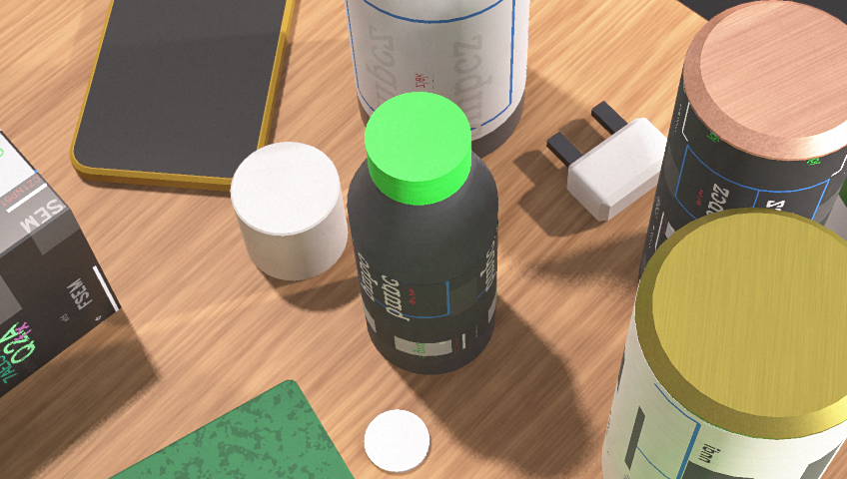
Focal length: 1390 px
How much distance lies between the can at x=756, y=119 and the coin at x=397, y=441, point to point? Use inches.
6.8 inches.

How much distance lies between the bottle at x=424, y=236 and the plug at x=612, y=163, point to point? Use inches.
4.8 inches.

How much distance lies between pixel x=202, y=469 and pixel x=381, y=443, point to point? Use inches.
2.6 inches.

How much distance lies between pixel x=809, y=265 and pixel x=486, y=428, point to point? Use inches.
5.8 inches.

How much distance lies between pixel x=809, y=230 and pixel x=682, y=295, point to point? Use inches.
1.6 inches.

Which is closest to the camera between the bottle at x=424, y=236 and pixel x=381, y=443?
The bottle at x=424, y=236.

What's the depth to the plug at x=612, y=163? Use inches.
19.8 inches.

